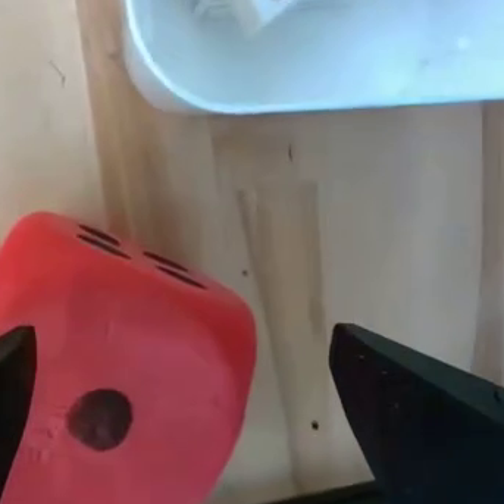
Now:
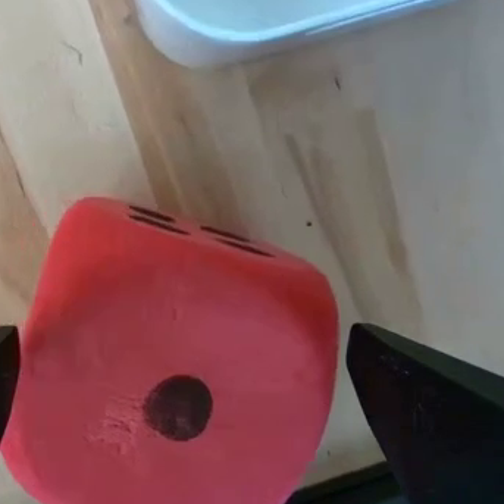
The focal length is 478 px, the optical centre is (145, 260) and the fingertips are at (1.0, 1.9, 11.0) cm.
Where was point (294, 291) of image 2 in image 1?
[221, 324]
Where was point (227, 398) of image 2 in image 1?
[147, 415]
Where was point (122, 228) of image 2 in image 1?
[70, 246]
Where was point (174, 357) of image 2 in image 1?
[102, 372]
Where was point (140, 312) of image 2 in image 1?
[77, 329]
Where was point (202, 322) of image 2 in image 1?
[131, 348]
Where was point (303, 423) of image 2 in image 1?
[213, 447]
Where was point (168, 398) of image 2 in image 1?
[91, 409]
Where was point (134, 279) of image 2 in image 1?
[76, 299]
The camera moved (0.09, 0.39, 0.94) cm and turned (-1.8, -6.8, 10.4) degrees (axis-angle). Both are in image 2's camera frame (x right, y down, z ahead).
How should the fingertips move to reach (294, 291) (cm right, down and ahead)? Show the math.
Match in image 1: (221, 324)
Lens distortion: small
With the camera's turn undone = (221, 324) rotated by (1.8, 6.8, -10.4) degrees = (289, 290)
Disparity in x = 289 - 294 = -5 px, too small to triangulate
Estimated depth: about 11.0 cm
Right of the camera = (x - centre x) * depth / focal length = (294 - 145) * 11.0 / 478 = 3.4 cm
Down from the camera = (y - centre y) * depth / focal length = (291 - 260) * 11.0 / 478 = 0.7 cm
Offset = (right, down, depth) - fingertips = (3.4, 0.7, 11.0) - (1.0, 1.9, 11.0) = (2.4, -1.2, 0.0) cm
Between the fingers? maybe
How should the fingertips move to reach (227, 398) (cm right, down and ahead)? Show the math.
Match in image 1: (147, 415)
Lens distortion: small
With the camera's turn undone = (147, 415) rotated by (1.8, 6.8, -10.4) degrees = (230, 392)
Disparity in y = 392 - 398 = -6 px, too small to triangulate
Estimated depth: about 10.9 cm
Right of the camera = (x - centre x) * depth / focal length = (227 - 145) * 10.9 / 478 = 1.9 cm
Down from the camera = (y - centre y) * depth / focal length = (398 - 260) * 10.9 / 478 = 3.1 cm
Offset = (right, down, depth) - fingertips = (1.9, 3.1, 10.9) - (1.0, 1.9, 11.0) = (0.9, 1.2, -0.1) cm
Between the fingers? maybe
